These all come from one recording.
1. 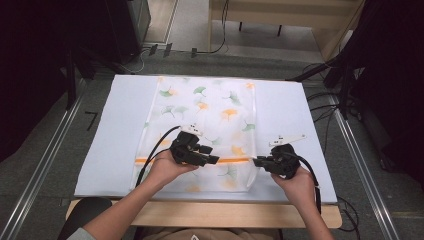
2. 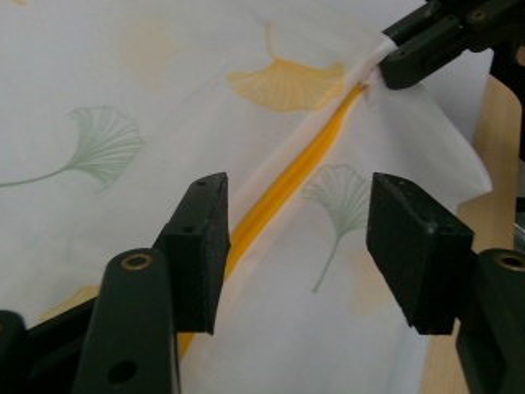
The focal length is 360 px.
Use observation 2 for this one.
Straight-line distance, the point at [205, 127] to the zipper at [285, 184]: 0.054 m.
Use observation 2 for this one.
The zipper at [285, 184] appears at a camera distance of 0.194 m.
